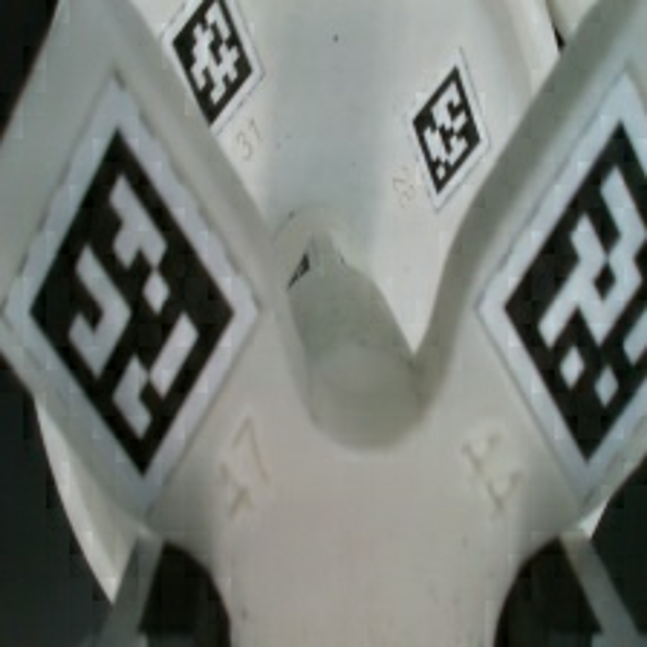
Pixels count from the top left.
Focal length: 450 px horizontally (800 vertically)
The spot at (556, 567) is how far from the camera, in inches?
roughly 2.9 in
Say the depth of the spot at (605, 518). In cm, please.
roughly 21.8 cm
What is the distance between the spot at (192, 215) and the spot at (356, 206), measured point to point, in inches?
roughly 4.8 in
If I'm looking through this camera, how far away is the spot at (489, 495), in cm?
roughly 7.0 cm
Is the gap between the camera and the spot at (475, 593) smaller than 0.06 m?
no
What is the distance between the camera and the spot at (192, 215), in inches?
roughly 2.3 in
